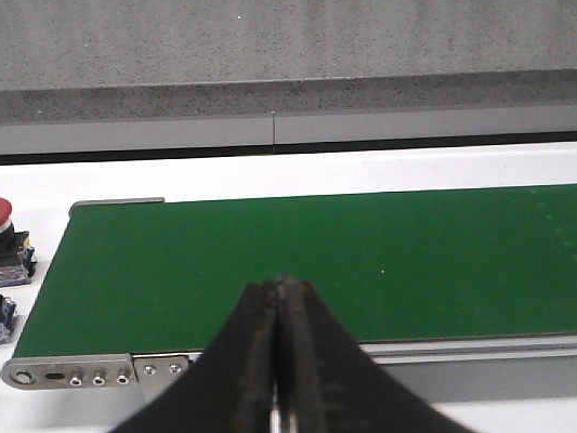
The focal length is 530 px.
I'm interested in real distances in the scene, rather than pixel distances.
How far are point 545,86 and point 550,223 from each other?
22.6 cm

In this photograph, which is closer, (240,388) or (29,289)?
(240,388)

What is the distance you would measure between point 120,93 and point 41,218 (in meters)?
0.15

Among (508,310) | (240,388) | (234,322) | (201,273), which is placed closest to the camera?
(240,388)

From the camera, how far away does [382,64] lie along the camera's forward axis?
0.58m

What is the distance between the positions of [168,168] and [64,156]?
0.13 m

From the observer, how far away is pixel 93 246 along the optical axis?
0.41 meters

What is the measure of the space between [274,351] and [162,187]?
1.653 ft

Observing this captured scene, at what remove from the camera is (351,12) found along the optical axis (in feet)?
2.30

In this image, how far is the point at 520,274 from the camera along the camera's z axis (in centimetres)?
37.7

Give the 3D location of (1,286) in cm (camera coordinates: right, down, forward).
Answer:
(-25.0, 6.1, 46.4)

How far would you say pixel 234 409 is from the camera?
65mm

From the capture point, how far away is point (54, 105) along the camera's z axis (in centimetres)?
56.4

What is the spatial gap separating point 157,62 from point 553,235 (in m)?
0.44

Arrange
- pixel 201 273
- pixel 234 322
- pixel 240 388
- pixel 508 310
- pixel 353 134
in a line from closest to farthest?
pixel 240 388, pixel 234 322, pixel 508 310, pixel 201 273, pixel 353 134

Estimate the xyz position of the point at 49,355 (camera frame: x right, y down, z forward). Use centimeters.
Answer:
(-14.8, 8.6, 33.1)

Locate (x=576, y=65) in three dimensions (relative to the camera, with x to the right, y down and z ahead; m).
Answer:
(0.300, -0.158, 0.565)

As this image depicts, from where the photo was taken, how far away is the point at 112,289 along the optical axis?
0.37m

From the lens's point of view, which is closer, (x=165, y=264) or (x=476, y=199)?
(x=165, y=264)

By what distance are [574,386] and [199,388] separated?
0.39m

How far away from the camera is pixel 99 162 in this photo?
0.61m

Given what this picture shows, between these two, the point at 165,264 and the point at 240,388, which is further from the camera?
the point at 165,264

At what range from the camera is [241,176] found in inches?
23.09
